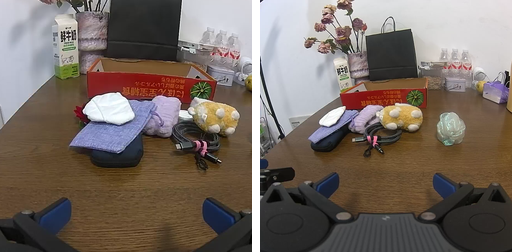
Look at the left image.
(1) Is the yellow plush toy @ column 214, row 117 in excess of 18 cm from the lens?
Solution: Yes.
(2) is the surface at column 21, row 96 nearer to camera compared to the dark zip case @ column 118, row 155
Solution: No.
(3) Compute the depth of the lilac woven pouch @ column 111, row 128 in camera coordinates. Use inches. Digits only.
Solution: 12.5
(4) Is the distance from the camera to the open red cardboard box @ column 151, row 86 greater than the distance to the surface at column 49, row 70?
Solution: No.
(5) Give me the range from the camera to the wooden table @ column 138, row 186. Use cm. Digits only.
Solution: 25.4
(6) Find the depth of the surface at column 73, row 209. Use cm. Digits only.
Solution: 21.6
